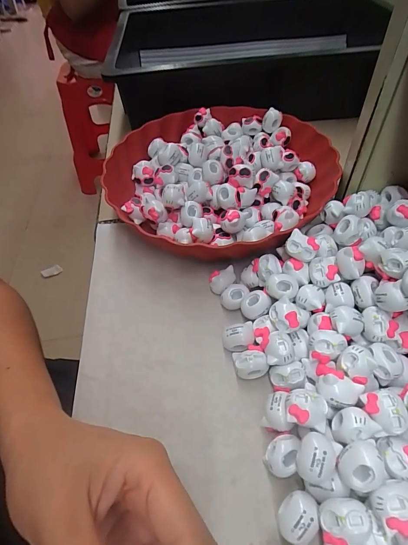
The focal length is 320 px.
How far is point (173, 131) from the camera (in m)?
0.32
